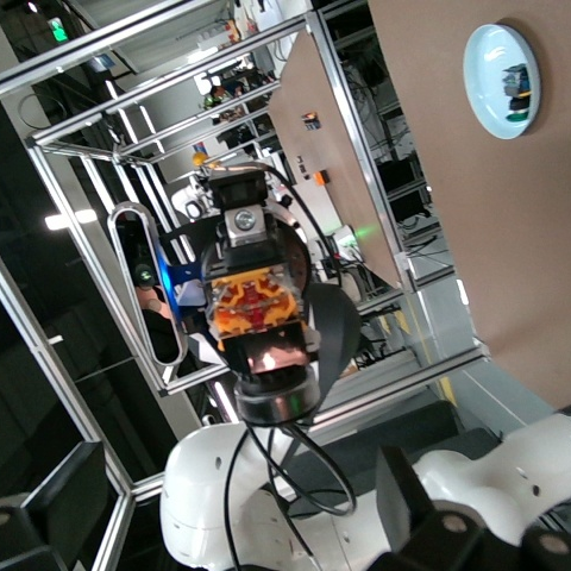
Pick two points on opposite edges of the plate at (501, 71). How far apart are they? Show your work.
Physical size ≈ 17.8 cm
Edge pixels: (502, 25), (502, 138)
Apparent size = 138 - 25 = 113 px
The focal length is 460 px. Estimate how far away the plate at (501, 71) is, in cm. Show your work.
Depth = focal length * physical size / apparent size = 460 * 17.8 / 113 = 72.5 cm
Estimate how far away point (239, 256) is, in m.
0.188
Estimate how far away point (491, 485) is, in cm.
64.3
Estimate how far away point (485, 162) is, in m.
0.912
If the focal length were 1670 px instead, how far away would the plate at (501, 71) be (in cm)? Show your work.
Depth = focal length * physical size / apparent size = 1670 * 17.8 / 113 = 263.1 cm
